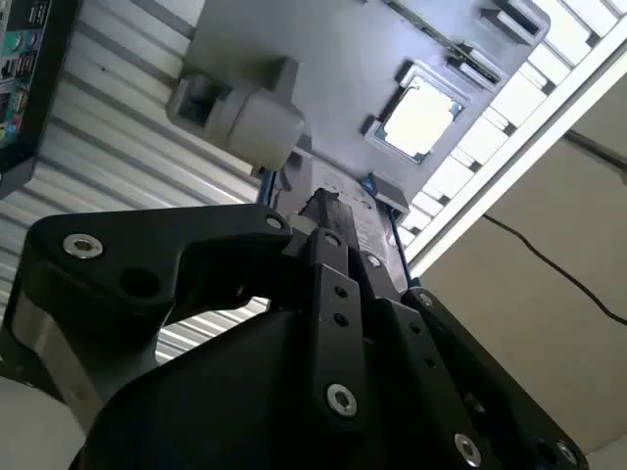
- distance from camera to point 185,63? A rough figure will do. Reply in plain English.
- Depth: 29 cm.
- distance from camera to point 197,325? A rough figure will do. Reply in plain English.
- Depth: 45 cm.
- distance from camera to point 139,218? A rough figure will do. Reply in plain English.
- Depth: 9 cm.
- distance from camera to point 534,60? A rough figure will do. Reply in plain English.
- Depth: 29 cm.
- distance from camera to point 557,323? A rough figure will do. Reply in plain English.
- Depth: 175 cm.
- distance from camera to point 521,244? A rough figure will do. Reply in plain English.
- Depth: 148 cm.
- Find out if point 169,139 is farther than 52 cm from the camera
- Nope
